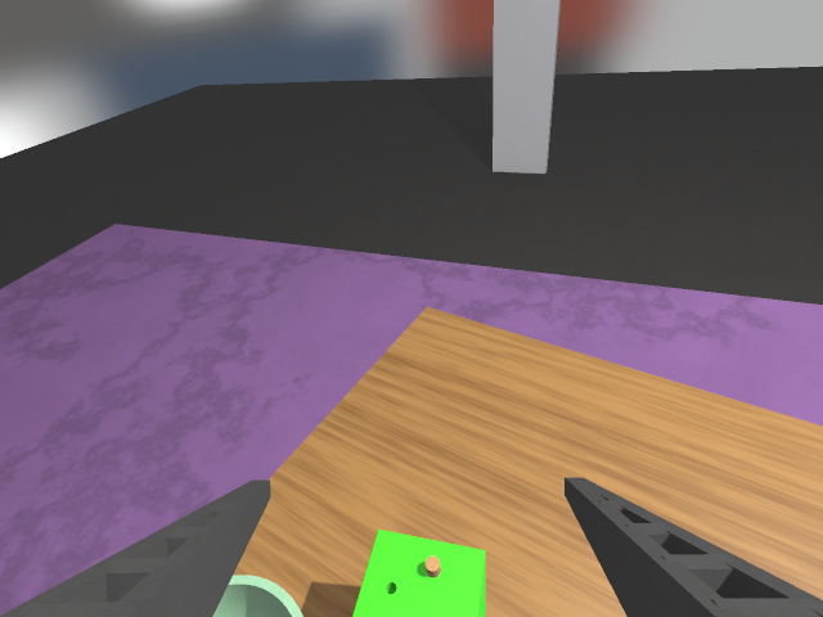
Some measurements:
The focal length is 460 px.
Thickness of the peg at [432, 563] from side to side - 7 millimeters
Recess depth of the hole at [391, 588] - 8 millimeters
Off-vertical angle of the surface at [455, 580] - 90 deg
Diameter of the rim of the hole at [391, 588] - 5 millimeters
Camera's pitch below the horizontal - 38 deg
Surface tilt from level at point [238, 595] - 86 deg
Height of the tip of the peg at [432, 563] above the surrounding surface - 7 millimeters
